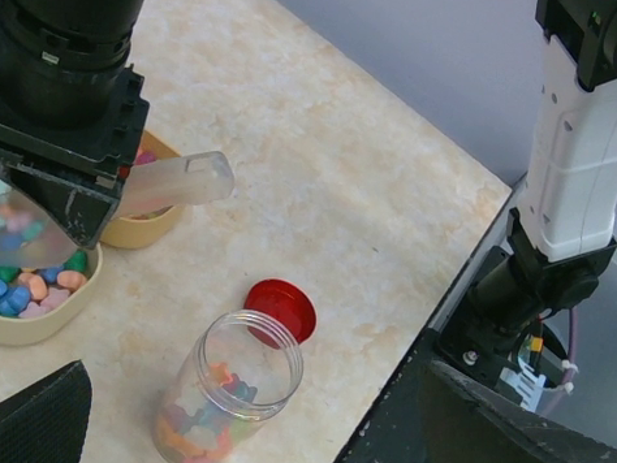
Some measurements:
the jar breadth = 5.7 cm
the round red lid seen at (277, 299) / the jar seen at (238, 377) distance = 17.2 cm
